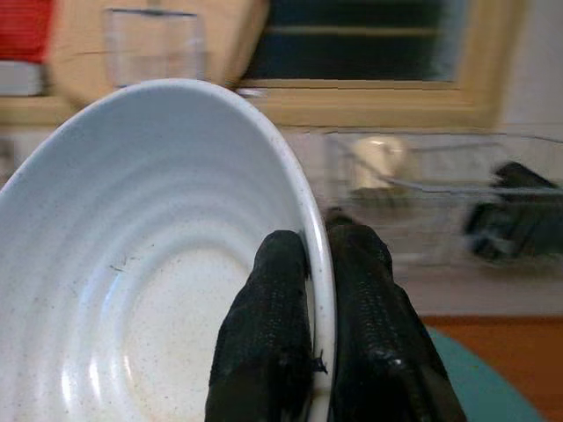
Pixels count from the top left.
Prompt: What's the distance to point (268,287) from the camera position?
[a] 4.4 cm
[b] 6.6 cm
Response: [b]

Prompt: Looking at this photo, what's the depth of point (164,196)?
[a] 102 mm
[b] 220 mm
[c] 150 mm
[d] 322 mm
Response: [c]

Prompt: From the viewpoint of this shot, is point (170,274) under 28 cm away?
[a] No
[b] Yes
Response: [b]

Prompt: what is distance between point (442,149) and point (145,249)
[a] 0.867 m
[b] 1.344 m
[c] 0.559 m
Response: [c]

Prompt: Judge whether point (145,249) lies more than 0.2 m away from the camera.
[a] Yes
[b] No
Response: [b]

